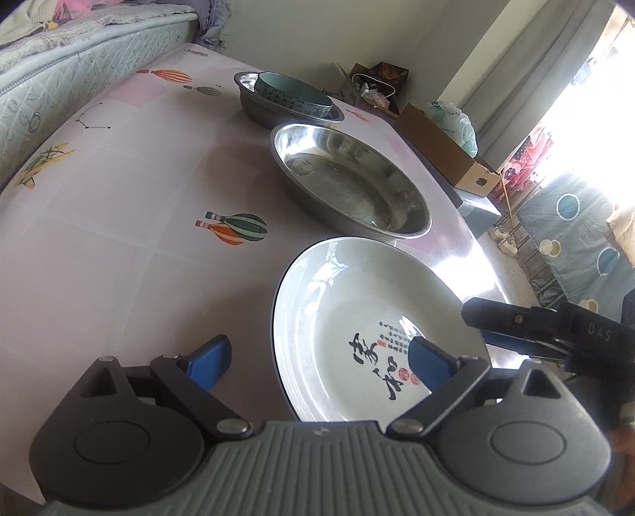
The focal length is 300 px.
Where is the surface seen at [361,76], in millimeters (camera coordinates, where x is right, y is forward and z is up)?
(252, 1538, 1199)

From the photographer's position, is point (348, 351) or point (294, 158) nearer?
point (348, 351)

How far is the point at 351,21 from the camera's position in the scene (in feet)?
4.53

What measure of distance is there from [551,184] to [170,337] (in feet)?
8.69

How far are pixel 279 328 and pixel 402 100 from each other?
72.79 inches

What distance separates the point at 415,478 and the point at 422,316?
18.8 cm

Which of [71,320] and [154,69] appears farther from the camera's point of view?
[154,69]

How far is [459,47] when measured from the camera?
1.15 metres

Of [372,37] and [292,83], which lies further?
[372,37]

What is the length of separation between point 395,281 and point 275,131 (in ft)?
0.64

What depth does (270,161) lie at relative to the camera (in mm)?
310

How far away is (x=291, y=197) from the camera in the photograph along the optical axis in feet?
0.91

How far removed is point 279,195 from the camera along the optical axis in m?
0.28

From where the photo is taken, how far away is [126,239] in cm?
17.0

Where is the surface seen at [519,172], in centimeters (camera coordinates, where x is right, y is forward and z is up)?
(179.4, 212.3, 88.1)

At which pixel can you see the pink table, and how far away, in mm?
[119,238], 167 mm

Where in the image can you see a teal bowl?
[294, 95]

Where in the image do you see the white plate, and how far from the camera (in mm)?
(357,318), 200 mm

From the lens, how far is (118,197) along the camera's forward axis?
0.608 ft

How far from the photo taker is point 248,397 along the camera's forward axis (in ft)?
0.49
